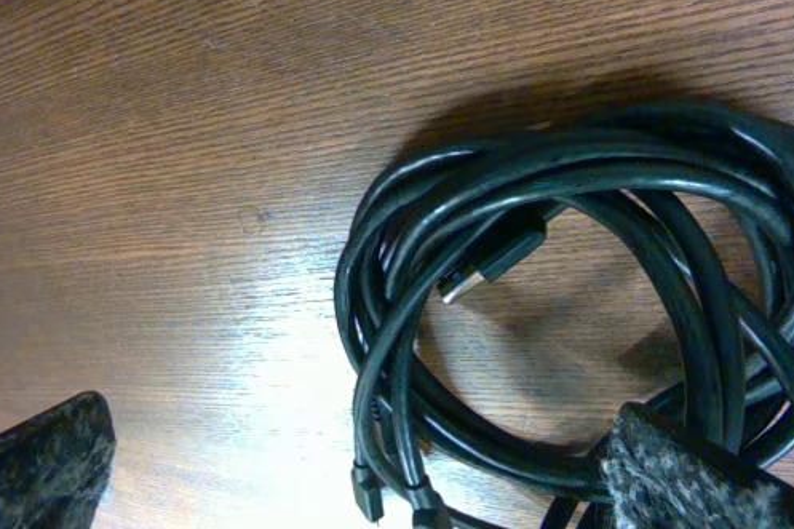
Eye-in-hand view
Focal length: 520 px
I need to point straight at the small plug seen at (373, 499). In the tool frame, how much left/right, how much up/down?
right: 0.001 metres, down: 0.115 metres
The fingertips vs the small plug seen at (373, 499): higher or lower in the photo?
higher
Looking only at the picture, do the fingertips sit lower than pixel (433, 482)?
no
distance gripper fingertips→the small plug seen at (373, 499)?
0.135 metres
